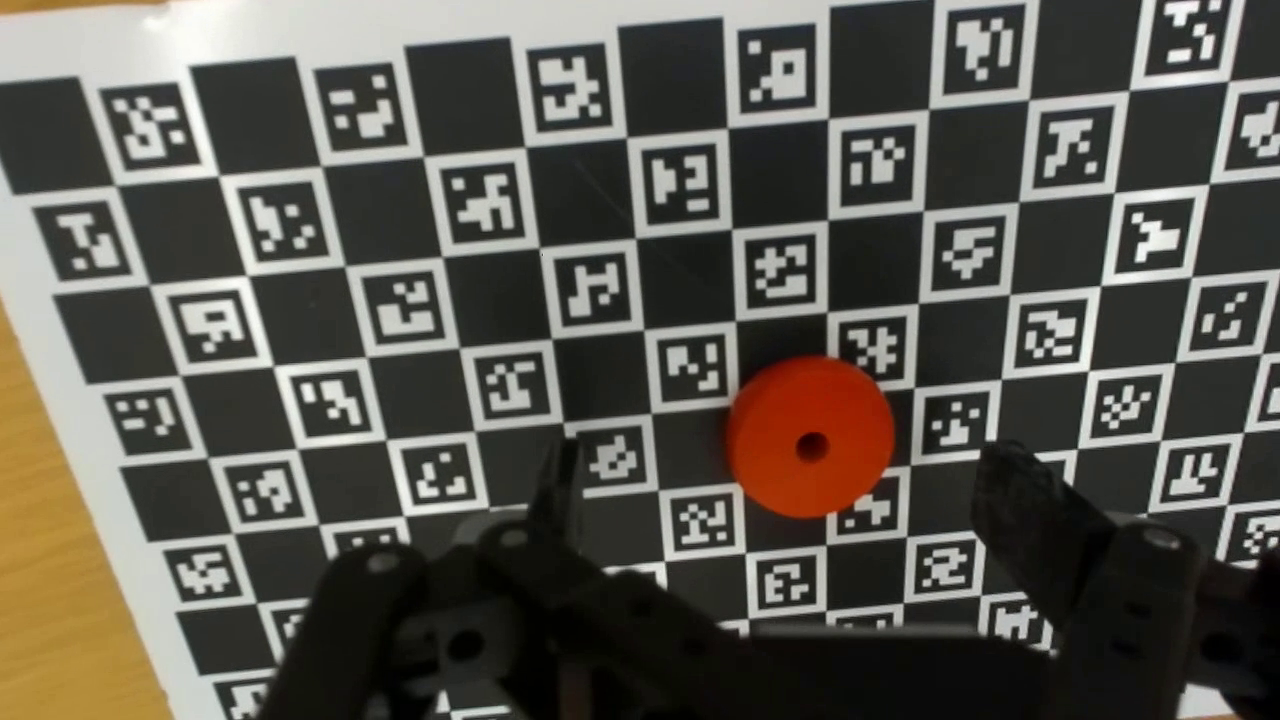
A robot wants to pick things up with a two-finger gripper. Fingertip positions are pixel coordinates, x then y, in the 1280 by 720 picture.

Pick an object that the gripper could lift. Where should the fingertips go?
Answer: [[691, 491], [924, 366]]

